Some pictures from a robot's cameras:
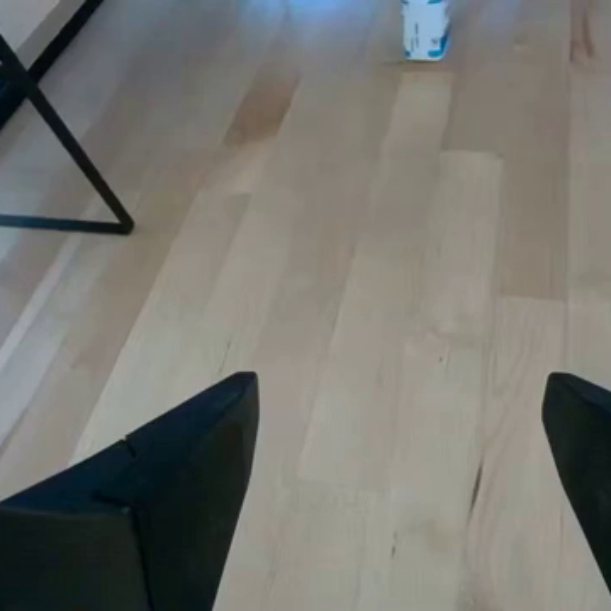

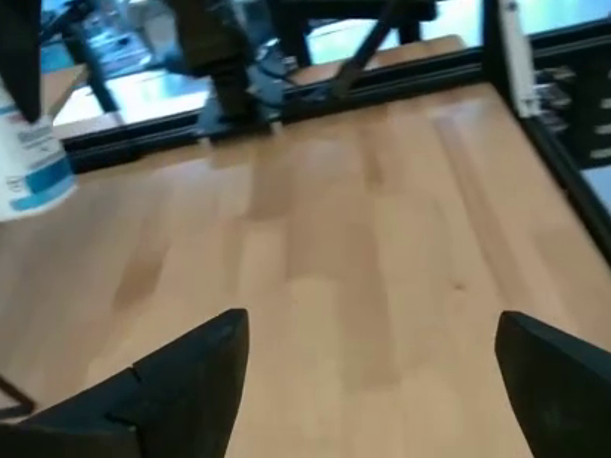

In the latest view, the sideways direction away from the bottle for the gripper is right.
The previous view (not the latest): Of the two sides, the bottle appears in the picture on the right.
